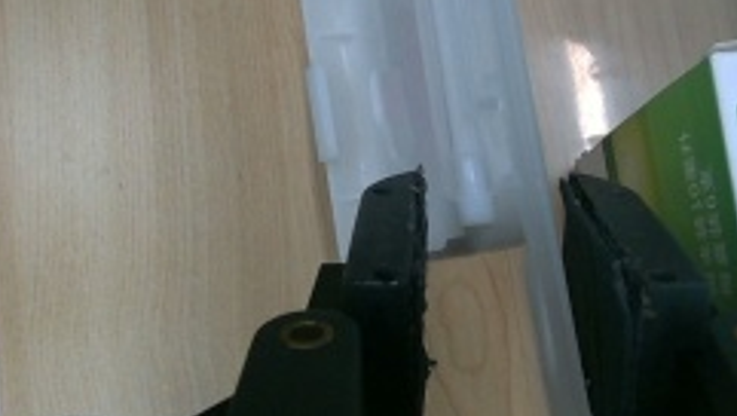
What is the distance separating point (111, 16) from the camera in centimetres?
20.1

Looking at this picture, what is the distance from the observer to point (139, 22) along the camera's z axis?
0.200 meters

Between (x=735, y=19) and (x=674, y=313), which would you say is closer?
(x=674, y=313)

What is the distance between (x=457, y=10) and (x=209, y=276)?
0.134 meters

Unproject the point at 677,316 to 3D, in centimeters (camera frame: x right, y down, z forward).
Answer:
(3.3, 1.1, 6.7)

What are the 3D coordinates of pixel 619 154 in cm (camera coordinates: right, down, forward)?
(5.2, -1.1, 13.3)

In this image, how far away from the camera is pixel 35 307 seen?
0.196 metres

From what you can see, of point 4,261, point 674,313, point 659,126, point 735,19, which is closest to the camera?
point 674,313

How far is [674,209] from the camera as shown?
92 mm

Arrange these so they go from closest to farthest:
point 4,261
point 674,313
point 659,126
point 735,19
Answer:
point 674,313, point 659,126, point 735,19, point 4,261

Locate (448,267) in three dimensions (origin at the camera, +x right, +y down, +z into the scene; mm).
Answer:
(22, 16, 181)

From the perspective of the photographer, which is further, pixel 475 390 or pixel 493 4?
pixel 475 390

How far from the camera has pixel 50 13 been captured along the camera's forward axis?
0.669 feet

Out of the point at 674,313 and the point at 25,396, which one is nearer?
the point at 674,313

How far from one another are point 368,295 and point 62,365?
0.150 metres

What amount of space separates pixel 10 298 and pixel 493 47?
174mm

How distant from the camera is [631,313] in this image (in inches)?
2.79

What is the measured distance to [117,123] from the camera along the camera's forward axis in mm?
198

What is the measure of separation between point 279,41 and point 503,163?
134 mm

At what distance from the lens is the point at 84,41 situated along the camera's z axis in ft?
0.661

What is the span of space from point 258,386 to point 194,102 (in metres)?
0.146

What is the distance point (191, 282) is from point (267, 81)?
61mm

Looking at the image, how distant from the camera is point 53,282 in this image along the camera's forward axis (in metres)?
0.196
